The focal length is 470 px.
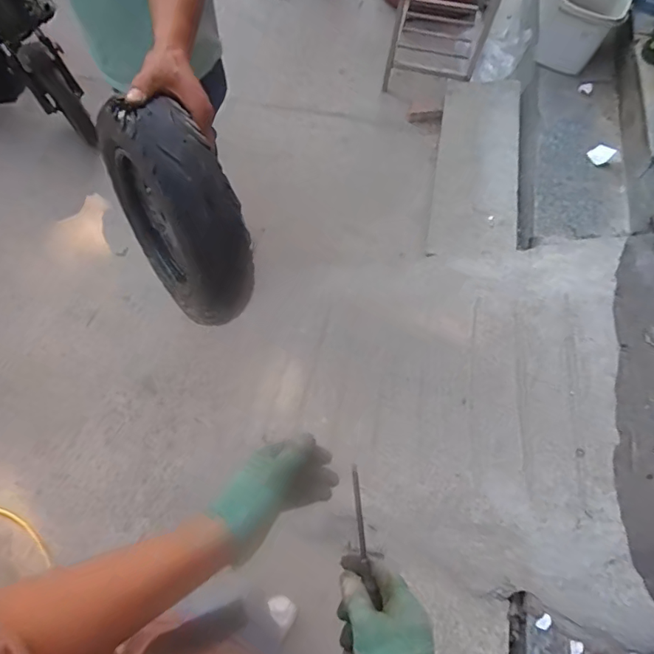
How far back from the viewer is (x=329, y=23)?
223.5 cm

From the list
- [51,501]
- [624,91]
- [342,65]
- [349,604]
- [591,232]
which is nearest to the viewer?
[349,604]

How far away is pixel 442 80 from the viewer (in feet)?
6.855

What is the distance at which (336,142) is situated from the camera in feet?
6.644

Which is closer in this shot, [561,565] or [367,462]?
[561,565]

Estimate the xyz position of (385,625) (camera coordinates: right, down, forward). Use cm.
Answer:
(5.0, 26.3, 42.2)

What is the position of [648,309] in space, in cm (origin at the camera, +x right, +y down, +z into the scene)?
(84.1, -4.7, 130.1)

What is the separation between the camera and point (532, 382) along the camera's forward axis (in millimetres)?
1286

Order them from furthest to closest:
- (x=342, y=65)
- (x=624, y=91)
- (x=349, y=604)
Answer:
(x=342, y=65)
(x=624, y=91)
(x=349, y=604)

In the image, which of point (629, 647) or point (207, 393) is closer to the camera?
point (629, 647)

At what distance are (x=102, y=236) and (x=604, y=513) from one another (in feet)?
5.753

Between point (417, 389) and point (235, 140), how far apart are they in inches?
49.96

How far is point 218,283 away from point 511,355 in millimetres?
994

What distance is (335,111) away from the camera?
208.4 cm

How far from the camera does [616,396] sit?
1.228 meters

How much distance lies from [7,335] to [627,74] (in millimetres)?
2367

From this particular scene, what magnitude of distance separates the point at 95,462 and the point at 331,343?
0.814m

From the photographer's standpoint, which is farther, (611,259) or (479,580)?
(611,259)

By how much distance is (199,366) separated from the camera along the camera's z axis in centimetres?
155.6

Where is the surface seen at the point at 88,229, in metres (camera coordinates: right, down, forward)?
(-0.895, -0.366, 1.698)

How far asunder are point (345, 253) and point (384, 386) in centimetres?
56.5

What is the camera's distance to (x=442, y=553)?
121.1 cm

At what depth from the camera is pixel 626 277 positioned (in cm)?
138.7
